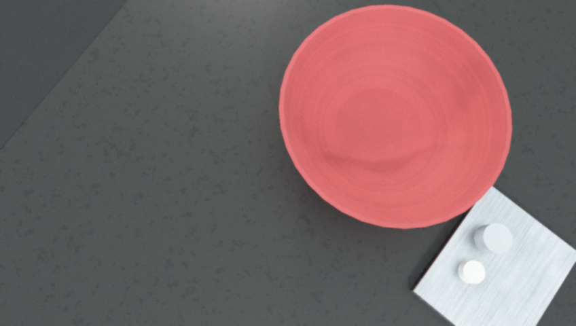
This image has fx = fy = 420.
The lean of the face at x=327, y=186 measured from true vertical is 32°.
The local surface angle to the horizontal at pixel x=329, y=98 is 36°.
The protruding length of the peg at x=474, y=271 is 0.008 meters.
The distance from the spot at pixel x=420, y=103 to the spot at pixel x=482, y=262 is 0.131 meters.
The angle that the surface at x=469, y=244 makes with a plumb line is 90°.
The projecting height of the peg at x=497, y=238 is 0.014 meters.
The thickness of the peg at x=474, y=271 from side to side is 0.016 meters.
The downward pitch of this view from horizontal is 77°.
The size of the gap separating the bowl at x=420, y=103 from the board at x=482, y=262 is 0.029 meters.
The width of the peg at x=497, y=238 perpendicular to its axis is 0.022 meters.
